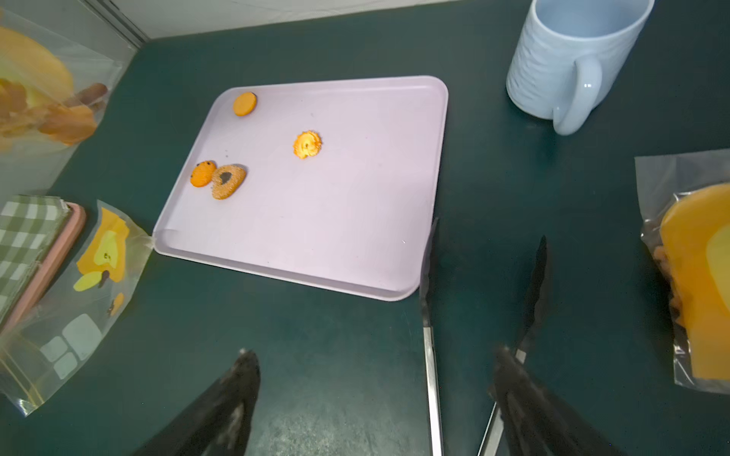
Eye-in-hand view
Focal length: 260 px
gripper approach offset of the tray at (323, 220) = 0.213 m
the tray at (323, 220) L-R distance from jaws = left 0.063 m
